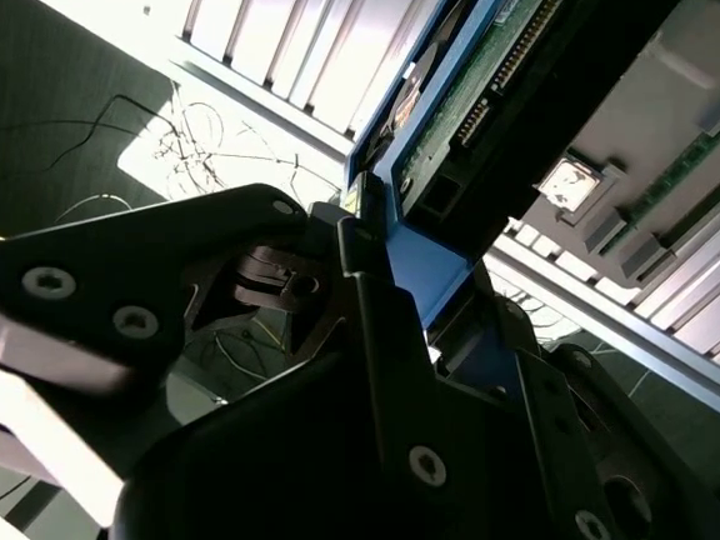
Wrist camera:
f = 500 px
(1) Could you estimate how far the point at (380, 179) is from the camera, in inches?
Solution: 6.2
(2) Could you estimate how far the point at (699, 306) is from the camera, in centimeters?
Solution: 40.6
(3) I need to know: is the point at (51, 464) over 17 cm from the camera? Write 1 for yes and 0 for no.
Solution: 0
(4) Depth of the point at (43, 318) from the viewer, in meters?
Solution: 0.064
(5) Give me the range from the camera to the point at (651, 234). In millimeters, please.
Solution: 374
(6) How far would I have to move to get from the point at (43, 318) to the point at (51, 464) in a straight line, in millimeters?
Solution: 22
